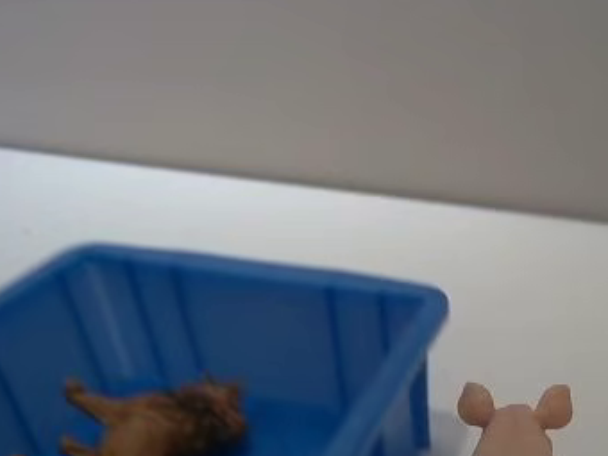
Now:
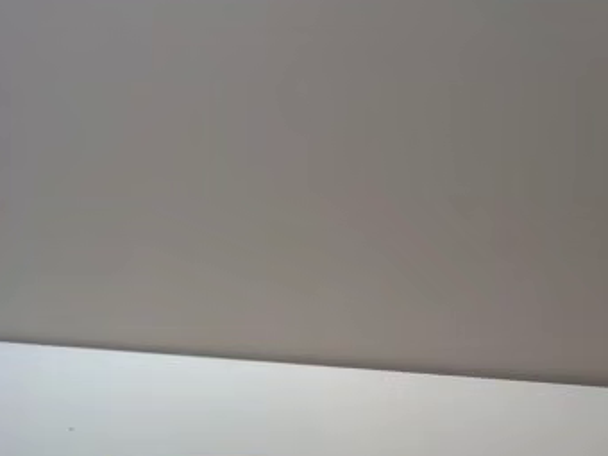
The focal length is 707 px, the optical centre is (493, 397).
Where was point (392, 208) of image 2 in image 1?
out of view
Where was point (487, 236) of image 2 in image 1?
[512, 38]
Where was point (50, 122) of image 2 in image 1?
out of view
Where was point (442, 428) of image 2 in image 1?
[448, 256]
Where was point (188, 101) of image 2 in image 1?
out of view
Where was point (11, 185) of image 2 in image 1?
out of view
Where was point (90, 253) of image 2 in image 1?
[45, 31]
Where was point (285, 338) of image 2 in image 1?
[273, 152]
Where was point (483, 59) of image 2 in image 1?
out of view
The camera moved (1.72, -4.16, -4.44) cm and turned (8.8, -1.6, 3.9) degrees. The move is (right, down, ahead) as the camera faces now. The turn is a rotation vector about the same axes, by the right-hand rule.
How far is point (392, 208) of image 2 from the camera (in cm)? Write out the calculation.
Match in image 1: out of view, so can't triangulate
Depth ~ 54.1 cm
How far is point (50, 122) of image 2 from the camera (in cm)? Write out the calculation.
Match in image 1: out of view, so can't triangulate
Depth ~ 56.6 cm
